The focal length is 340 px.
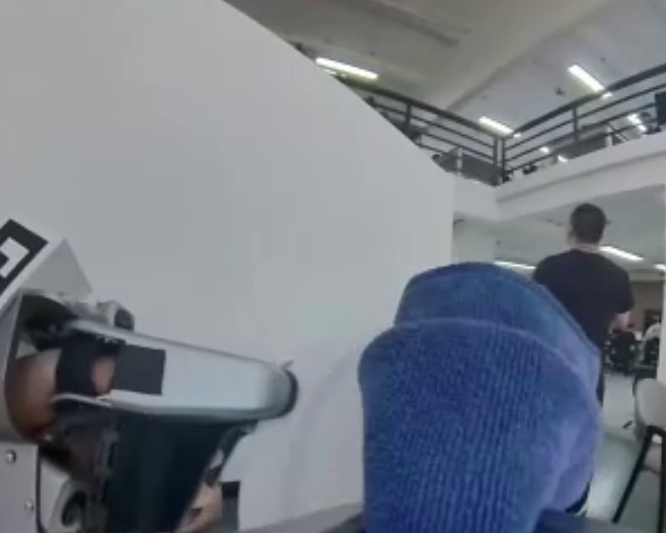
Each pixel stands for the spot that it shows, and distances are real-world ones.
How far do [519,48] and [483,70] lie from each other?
77.2cm

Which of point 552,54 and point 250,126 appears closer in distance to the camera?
point 250,126

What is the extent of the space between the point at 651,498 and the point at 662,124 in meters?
3.737

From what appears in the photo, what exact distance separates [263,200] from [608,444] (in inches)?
126.85

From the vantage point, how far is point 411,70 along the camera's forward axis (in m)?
6.355

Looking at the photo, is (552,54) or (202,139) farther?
(552,54)

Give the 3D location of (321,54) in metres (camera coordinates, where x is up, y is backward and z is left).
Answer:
(4.036, -6.381, 0.400)

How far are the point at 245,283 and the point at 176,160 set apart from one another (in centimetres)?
71.7

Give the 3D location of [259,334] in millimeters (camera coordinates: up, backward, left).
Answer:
(-352, -1842, 403)

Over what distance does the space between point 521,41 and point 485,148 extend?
1660mm

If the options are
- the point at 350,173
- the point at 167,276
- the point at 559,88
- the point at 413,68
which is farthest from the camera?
the point at 413,68

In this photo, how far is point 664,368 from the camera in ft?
5.726

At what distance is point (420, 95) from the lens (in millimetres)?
6658

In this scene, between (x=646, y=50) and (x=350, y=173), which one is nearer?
(x=350, y=173)

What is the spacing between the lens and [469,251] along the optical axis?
525.4 cm

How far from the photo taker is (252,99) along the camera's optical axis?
6.355 ft

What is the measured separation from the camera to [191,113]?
5.955 ft

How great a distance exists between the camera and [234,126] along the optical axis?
189.0 cm

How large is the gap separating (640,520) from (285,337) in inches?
87.07

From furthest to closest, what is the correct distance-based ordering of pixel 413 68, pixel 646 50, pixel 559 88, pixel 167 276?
pixel 413 68 → pixel 559 88 → pixel 646 50 → pixel 167 276

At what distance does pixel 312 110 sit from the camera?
2.049 m

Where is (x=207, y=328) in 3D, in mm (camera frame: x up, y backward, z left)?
(-292, -1755, 646)

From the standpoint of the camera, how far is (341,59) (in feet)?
21.050
